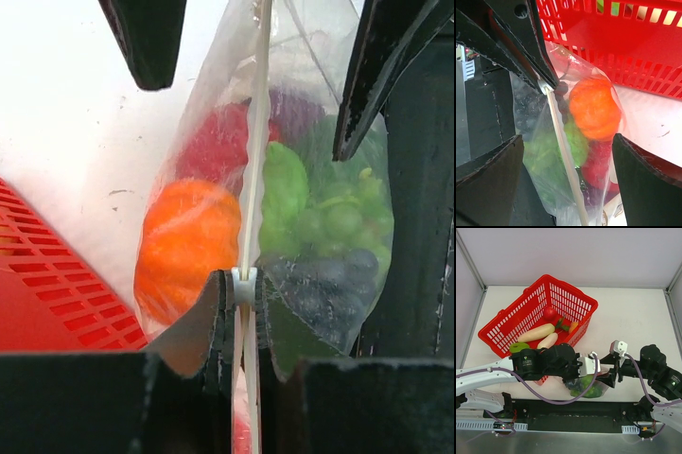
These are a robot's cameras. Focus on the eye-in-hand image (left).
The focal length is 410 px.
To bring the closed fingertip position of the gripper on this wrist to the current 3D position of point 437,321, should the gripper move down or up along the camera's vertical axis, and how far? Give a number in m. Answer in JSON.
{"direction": "down", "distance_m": 0.057}

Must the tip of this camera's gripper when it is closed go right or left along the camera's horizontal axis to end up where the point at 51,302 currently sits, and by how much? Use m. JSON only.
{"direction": "left", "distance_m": 0.129}

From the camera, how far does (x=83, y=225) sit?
16.12 inches

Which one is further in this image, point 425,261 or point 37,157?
point 37,157

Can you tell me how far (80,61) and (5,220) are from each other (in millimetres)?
172

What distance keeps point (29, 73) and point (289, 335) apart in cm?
43.9

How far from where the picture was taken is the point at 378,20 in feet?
0.298

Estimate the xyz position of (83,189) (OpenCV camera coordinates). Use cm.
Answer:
(-14.2, -3.5, 41.0)

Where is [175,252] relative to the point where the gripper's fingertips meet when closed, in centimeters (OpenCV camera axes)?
(-2.9, -1.1, 3.1)

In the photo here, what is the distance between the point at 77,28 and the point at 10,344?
31.9cm

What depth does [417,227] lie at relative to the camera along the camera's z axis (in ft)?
1.084

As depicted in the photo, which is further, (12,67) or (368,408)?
(12,67)

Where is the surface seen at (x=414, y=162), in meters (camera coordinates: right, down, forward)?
(0.153, -0.052, 0.330)

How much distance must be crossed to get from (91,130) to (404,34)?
0.364 m

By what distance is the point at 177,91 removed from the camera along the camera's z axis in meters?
0.383

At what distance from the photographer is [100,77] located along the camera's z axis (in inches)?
15.91

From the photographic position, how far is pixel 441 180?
32.4cm

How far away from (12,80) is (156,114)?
0.544ft

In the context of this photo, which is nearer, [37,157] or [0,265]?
[0,265]

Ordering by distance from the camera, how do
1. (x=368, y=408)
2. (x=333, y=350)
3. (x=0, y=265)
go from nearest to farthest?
(x=368, y=408) < (x=333, y=350) < (x=0, y=265)

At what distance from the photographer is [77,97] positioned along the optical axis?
411mm

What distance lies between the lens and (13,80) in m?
0.430

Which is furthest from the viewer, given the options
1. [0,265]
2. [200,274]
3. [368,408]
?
[0,265]

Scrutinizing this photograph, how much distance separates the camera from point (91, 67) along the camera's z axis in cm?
40.7

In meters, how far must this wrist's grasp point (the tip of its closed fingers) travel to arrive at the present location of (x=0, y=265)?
0.213

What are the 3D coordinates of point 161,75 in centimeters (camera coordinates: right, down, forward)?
(-2.2, -4.9, 13.7)

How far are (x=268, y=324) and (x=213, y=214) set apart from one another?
0.088 metres
